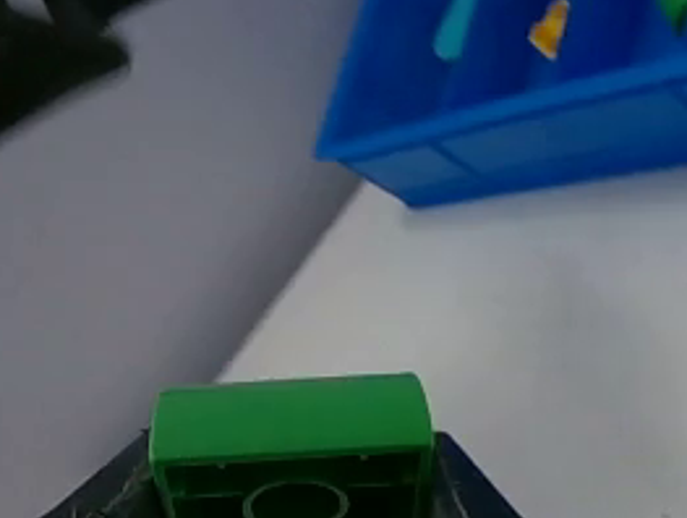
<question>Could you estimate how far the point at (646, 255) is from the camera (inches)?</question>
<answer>Approx. 20.9 in.</answer>
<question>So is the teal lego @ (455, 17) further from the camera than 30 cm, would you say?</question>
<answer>Yes.</answer>
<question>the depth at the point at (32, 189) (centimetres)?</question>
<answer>Approx. 73.3 cm.</answer>
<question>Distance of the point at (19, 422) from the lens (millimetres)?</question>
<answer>Approx. 819 mm.</answer>
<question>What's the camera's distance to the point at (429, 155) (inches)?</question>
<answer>Approx. 24.2 in.</answer>
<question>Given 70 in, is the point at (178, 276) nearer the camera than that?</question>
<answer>Yes.</answer>
